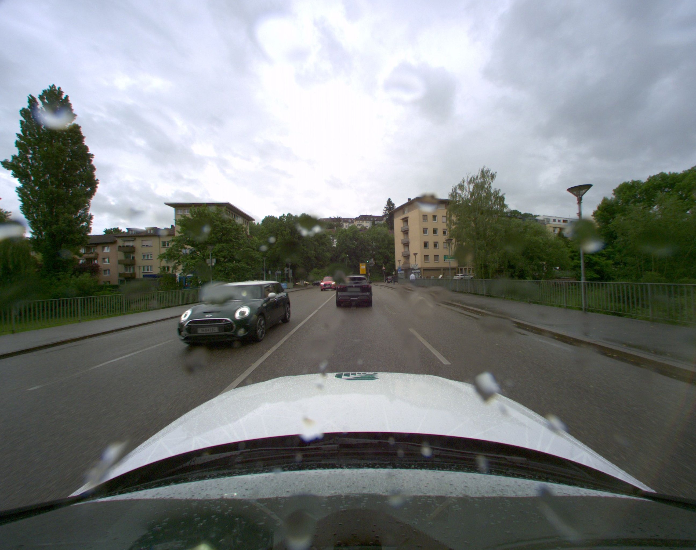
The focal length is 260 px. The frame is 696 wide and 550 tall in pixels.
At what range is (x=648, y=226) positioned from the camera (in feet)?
107

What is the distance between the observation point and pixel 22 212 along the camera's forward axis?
40899 mm

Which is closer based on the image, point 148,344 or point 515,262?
point 148,344

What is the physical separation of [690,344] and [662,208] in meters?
44.9

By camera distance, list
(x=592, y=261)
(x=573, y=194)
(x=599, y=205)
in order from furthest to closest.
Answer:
(x=599, y=205), (x=592, y=261), (x=573, y=194)

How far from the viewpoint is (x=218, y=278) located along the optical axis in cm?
3739

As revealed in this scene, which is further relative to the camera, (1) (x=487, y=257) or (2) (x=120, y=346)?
(1) (x=487, y=257)

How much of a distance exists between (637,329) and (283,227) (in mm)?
53112

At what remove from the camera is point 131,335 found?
26.0 ft

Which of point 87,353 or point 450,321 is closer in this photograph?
point 87,353

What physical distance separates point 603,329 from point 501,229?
37156mm

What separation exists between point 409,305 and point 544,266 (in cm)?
4887

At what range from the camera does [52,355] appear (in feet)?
19.7

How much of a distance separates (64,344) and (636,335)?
46.1 feet

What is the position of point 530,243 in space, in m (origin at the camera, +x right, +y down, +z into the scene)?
(31.14, -5.24, 45.72)

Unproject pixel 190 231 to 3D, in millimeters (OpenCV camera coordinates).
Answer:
(-23738, -6102, 38067)

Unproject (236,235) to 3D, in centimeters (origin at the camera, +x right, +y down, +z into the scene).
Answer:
(-1897, -611, 4231)

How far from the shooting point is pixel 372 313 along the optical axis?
10.3 metres

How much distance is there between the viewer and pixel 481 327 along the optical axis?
7216mm

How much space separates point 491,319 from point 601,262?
62044mm

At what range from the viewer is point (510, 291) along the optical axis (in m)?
13.2

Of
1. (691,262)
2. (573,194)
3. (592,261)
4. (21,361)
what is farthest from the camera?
(592,261)

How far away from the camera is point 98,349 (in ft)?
20.6
